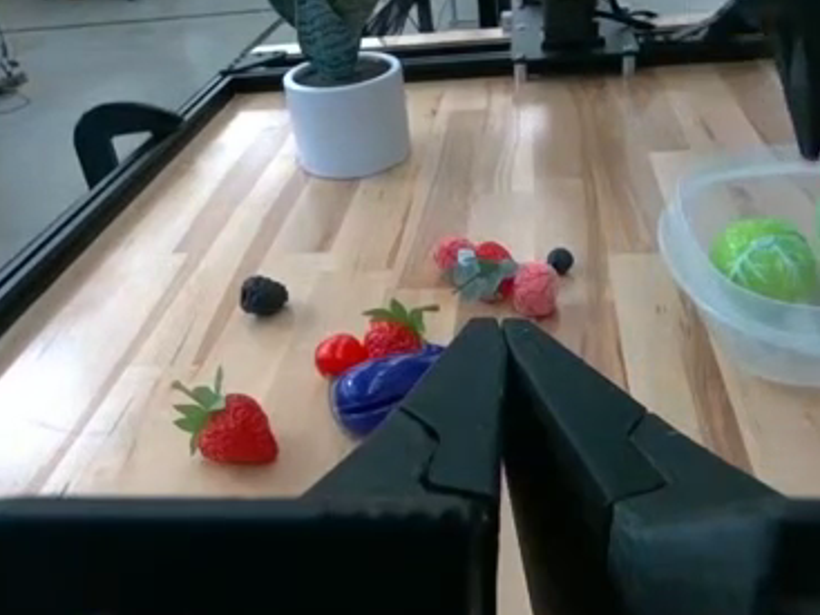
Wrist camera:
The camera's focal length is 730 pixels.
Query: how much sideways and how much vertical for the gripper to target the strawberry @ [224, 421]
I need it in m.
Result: Left by 0.108 meters, down by 0.131 meters.
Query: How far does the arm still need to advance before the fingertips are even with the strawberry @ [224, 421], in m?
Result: 0.172 meters.
